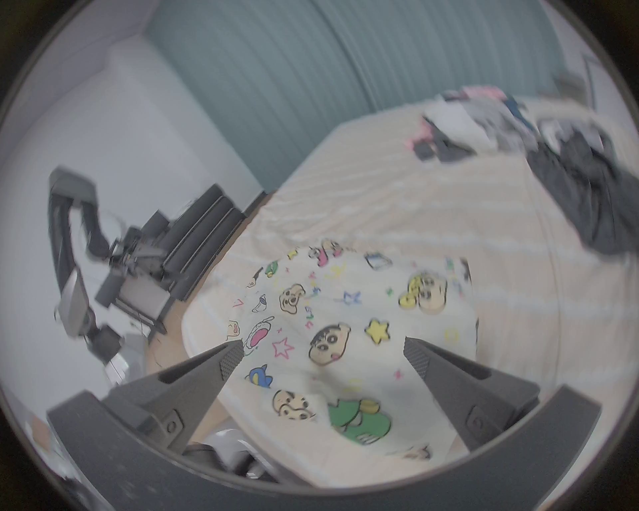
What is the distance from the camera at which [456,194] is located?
237mm

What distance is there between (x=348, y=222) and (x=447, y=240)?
0.574ft

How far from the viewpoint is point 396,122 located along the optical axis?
24.39 inches

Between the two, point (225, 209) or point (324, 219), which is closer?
point (324, 219)

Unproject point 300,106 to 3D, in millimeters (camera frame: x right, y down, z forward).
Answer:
(-165, -1299, 1218)

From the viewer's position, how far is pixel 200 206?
1.542 meters

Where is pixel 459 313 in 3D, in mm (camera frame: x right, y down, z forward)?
(116, 48, 114)

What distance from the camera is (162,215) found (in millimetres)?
1207

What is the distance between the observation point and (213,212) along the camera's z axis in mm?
1656

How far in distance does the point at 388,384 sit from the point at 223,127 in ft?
7.698

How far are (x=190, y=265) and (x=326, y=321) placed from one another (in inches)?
70.61

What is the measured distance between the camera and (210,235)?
1.640 metres

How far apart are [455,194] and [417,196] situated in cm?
6.7

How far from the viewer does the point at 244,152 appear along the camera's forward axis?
1747 mm

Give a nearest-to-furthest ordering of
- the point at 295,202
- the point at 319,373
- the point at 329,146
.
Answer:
1. the point at 319,373
2. the point at 295,202
3. the point at 329,146

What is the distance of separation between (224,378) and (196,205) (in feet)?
6.443

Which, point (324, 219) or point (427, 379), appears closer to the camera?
point (427, 379)

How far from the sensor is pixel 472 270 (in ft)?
0.530

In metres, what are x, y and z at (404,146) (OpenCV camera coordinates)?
(0.253, -0.321, 0.427)

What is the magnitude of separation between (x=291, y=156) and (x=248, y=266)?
171.8cm

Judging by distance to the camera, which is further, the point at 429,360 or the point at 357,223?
the point at 357,223

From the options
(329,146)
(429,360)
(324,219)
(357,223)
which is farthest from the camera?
(329,146)

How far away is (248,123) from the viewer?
1435 millimetres
